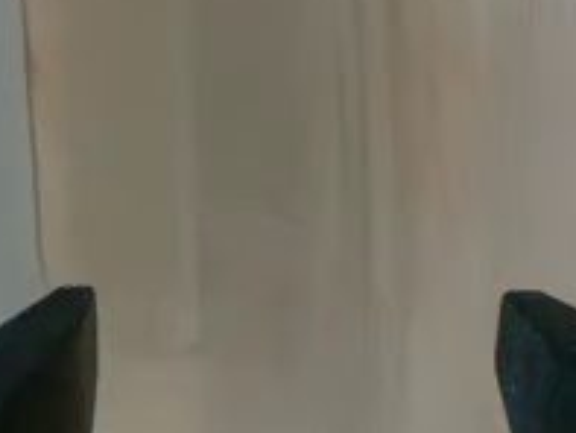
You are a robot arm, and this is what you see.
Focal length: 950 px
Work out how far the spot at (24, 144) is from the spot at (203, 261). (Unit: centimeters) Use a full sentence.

Between the spot at (24, 144) and the spot at (203, 261), the distance is 7.0 centimeters.

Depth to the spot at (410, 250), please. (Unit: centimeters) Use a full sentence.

The spot at (410, 250) is at a depth of 30.1 centimeters.

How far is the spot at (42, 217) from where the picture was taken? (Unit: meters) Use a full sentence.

The spot at (42, 217) has a depth from the camera of 0.321 meters.

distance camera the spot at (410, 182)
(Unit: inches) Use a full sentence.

In this image, the depth of the spot at (410, 182) is roughly 11.7 inches.

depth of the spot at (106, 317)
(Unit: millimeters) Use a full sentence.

The camera is separated from the spot at (106, 317) by 325 millimeters.

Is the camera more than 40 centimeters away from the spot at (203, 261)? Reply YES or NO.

NO.

